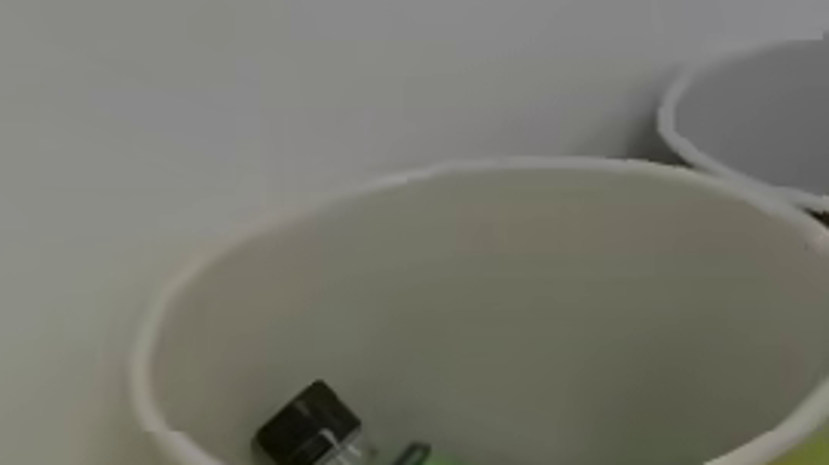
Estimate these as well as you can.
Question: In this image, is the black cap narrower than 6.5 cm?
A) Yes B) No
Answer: A)

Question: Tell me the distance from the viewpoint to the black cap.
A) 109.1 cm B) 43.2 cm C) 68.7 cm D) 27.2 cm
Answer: B)

